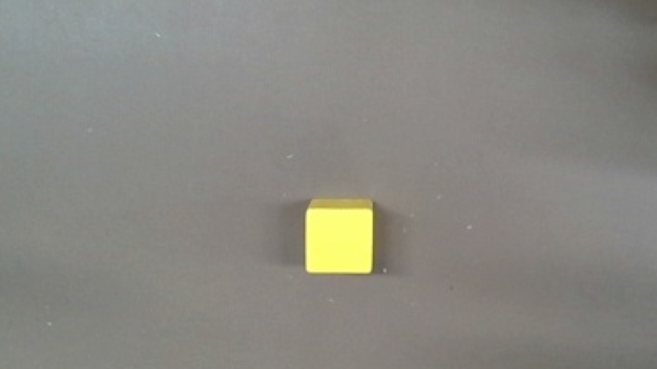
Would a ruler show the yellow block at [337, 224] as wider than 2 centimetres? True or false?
True
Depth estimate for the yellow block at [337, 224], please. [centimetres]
50.2
